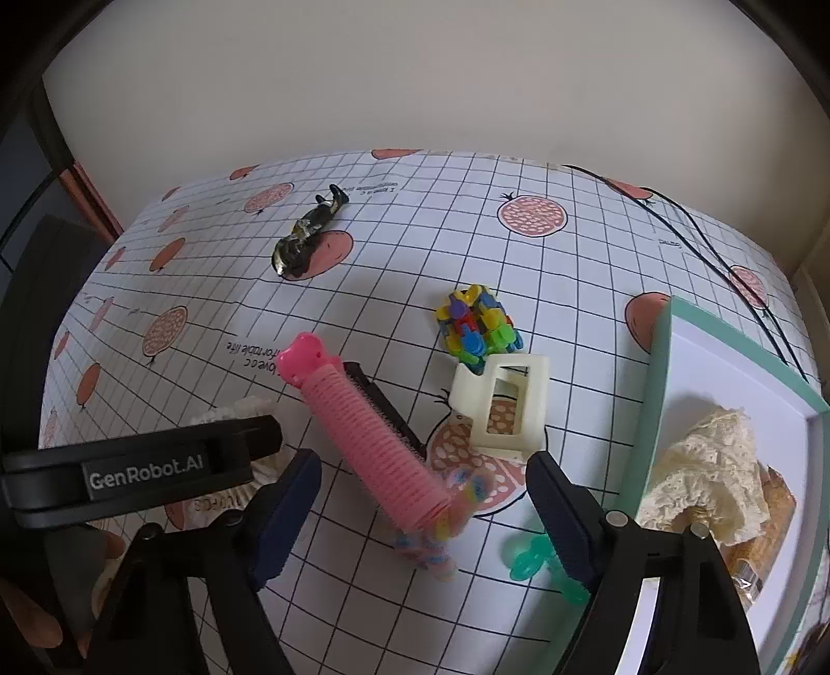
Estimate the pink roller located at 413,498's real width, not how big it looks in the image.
About 2.2 centimetres

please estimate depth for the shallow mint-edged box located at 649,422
About 13.9 centimetres

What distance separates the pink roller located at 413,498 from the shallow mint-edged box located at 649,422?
About 13.2 centimetres

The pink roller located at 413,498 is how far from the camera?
About 10.6 centimetres

